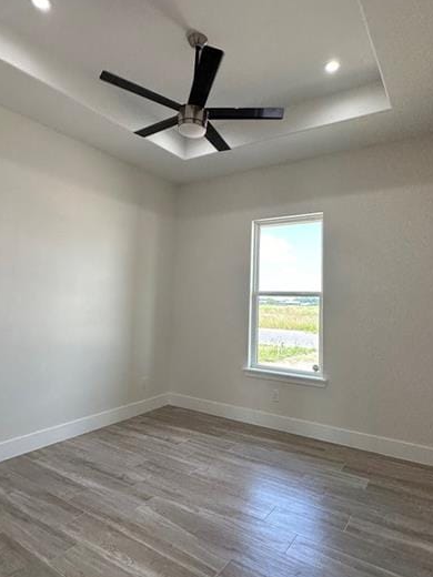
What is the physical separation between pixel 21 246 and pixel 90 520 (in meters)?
2.18

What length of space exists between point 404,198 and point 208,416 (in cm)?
313

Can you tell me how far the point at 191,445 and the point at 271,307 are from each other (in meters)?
1.65

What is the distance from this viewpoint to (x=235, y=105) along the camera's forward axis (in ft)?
10.6

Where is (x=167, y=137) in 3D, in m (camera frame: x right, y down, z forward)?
(-0.52, -1.61, 3.63)

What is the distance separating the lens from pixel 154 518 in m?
2.21

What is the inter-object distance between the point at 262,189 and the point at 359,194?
3.59 ft

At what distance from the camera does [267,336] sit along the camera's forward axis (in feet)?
13.1

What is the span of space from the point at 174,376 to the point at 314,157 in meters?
3.16

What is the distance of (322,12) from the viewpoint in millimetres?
2114

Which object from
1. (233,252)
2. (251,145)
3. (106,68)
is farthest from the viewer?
(233,252)

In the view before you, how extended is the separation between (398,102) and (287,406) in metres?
2.98

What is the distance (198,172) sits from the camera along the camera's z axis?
423cm

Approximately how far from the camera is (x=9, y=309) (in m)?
3.00

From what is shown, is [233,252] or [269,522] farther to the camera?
[233,252]

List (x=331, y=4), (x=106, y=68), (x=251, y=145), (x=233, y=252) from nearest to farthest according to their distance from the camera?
1. (x=331, y=4)
2. (x=106, y=68)
3. (x=251, y=145)
4. (x=233, y=252)

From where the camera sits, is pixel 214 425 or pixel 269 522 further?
pixel 214 425

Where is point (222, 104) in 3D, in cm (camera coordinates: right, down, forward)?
(6, -175, 324)

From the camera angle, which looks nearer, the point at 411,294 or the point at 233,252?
the point at 411,294

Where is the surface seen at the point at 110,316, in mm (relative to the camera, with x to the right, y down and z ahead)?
(-1168, 303, 3910)

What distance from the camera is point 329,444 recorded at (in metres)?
3.38

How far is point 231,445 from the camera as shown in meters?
3.31

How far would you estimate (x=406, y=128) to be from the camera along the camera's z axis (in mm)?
2972
